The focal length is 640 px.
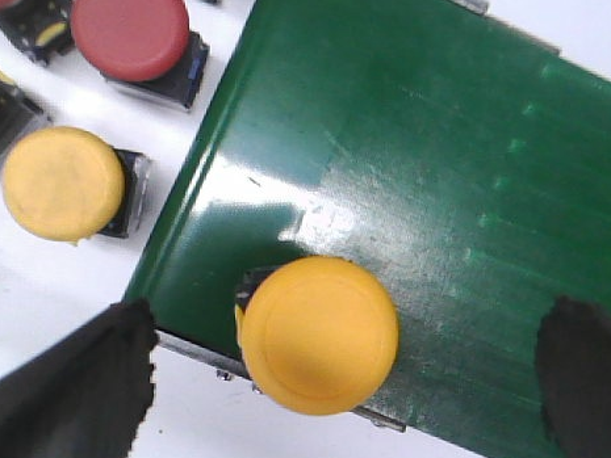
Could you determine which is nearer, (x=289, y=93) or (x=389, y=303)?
(x=389, y=303)

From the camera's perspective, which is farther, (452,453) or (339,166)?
(452,453)

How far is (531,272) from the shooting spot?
23.7cm

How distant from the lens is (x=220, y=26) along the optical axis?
294 mm

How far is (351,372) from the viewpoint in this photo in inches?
6.89

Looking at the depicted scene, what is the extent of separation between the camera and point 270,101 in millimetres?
229

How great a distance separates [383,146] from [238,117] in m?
0.053

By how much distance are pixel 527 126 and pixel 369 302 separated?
0.348ft

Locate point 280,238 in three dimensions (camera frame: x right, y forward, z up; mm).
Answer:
(-9, 230, -3)

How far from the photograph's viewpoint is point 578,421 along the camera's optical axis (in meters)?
0.099

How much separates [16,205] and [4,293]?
89mm

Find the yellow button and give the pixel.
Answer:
(317, 333)

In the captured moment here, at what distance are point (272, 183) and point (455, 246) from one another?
0.232 ft

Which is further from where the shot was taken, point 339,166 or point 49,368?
point 339,166

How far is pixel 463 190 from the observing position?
0.234m

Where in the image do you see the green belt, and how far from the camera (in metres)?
[480,240], 0.235 metres

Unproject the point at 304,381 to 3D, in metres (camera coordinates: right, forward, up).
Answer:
(0.000, 0.174, -0.040)

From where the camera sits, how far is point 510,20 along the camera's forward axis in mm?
305

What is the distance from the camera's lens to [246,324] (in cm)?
17.7
